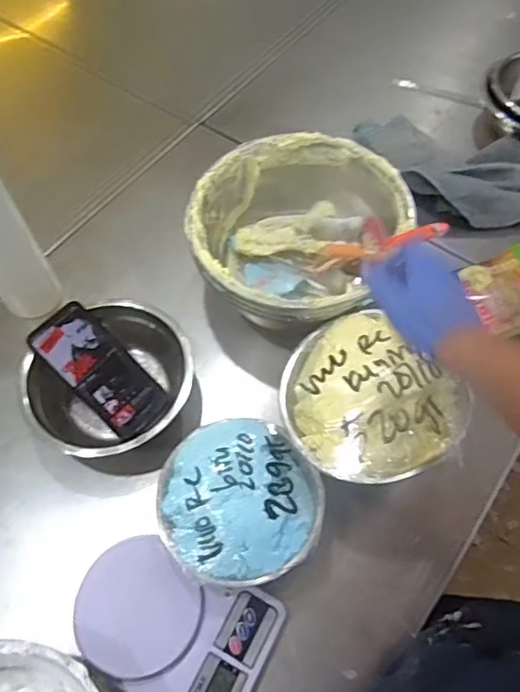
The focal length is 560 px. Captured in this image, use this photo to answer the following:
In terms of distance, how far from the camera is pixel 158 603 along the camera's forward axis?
56.2cm

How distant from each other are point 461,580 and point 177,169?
1043mm

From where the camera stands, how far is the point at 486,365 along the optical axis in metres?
0.41

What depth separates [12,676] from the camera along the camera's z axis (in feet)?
1.79

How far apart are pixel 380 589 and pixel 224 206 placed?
0.51 meters

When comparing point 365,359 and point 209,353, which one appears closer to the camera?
point 365,359

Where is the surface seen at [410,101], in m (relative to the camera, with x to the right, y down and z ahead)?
(0.272, -0.443, 1.011)

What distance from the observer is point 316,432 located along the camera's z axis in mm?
587

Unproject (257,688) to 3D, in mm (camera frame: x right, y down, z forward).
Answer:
(-3, 332, 548)

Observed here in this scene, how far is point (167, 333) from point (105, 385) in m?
0.10

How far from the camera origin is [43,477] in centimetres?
67.0

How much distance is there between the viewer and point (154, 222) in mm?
877

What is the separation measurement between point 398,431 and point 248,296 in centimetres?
21.9

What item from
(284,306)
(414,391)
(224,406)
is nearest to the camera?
(414,391)

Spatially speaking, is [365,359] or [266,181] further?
[266,181]

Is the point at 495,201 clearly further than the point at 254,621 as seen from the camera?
Yes

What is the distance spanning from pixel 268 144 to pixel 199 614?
0.57 meters

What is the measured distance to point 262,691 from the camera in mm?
548

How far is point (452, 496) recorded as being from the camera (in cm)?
63.7

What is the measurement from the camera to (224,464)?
581mm

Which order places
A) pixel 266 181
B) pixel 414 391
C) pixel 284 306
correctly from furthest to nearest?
1. pixel 266 181
2. pixel 284 306
3. pixel 414 391

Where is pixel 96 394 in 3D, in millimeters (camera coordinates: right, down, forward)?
(-195, 57, 676)

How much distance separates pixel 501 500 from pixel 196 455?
3.328 ft
